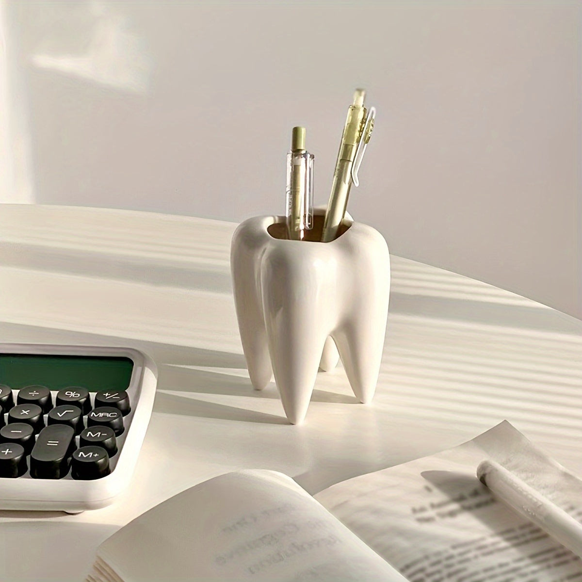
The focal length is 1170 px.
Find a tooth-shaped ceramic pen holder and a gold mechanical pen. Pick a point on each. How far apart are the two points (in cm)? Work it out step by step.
Tooth-shaped ceramic pen holder: pixel (311, 306), depth ≈ 56.1 cm
Gold mechanical pen: pixel (348, 162), depth ≈ 58.7 cm
Offset across the image ≈ 7.4 cm
Depth offset = 58.7 - 56.1 = 2.6 cm
Straight-line distance = √(offset across the image² + depth offset²) = √(7.4² + 2.6²) = 7.8 cm
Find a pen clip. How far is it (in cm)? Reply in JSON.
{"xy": [363, 145], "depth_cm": 59.6}
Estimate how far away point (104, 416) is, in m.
0.536
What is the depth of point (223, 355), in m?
0.658
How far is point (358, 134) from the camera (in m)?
0.588
